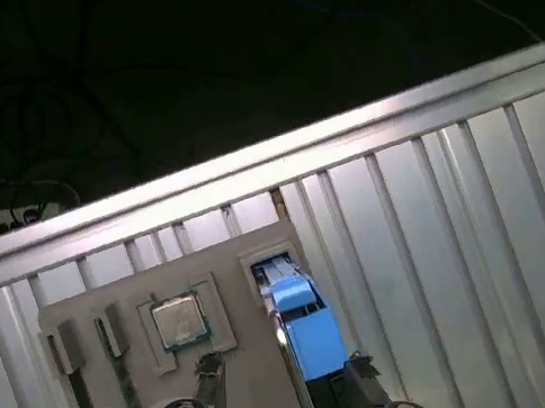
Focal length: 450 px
Prompt: How far does the camera sit from point (178, 65) (cm)? Return JSON.
Response: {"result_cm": 114.8}

Prompt: how far away is the disk located at (304, 325) from the camera in this shot
Use cm. Return JSON.
Response: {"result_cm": 18.8}

Prompt: the depth at point (0, 195) (cm)? Return JSON.
Response: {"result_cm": 111.7}

Prompt: Let me know whether the grey fixture located at (228, 268) is farther from the camera than 50 cm. Return JSON.
Response: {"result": false}

Prompt: How much further from the lens than point (193, 384) is point (78, 106) (cm)? Return JSON.
Response: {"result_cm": 81.0}

